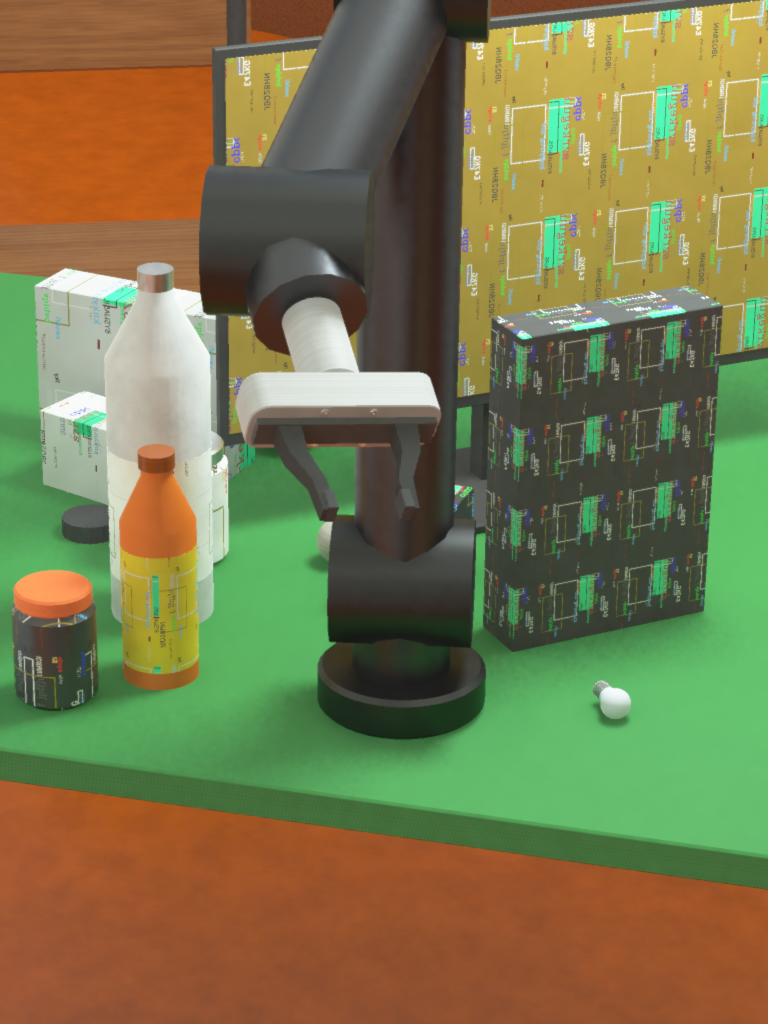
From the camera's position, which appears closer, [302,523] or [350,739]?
[350,739]

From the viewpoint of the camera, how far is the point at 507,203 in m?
2.654

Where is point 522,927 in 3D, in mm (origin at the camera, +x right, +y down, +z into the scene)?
(159, 478, 3368)

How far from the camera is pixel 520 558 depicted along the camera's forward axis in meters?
2.432

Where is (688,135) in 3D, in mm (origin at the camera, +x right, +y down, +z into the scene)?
(281, -348, 2707)

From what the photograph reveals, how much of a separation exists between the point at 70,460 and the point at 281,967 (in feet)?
2.629

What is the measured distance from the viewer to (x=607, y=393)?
240.7 cm

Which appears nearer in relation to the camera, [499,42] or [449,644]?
[449,644]

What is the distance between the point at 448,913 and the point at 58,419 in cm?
94.0

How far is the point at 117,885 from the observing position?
344.2 centimetres

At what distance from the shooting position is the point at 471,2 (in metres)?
2.127

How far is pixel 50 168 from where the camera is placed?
5.953 m

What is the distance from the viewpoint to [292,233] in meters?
1.980

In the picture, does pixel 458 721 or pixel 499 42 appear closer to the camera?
pixel 458 721

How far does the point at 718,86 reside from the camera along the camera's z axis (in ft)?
8.858

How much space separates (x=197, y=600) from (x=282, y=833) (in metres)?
1.203

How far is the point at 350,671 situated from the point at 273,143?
490mm
